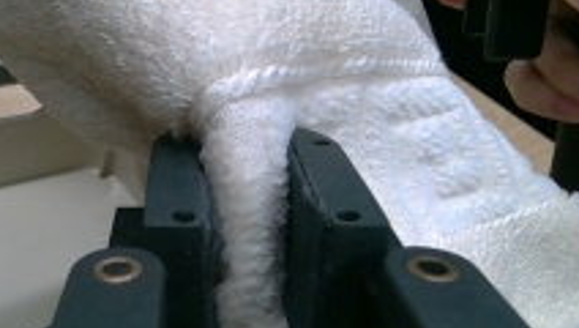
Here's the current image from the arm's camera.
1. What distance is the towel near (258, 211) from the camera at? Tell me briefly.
It's 9.4 cm away.
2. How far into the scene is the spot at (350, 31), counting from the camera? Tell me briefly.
About 12.8 cm from the camera.
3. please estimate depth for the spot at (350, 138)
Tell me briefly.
Around 12.7 cm.
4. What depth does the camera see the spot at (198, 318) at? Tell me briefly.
It's 7.9 cm away.
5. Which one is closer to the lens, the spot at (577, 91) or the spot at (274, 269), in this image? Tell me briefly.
Looks like the spot at (274, 269).
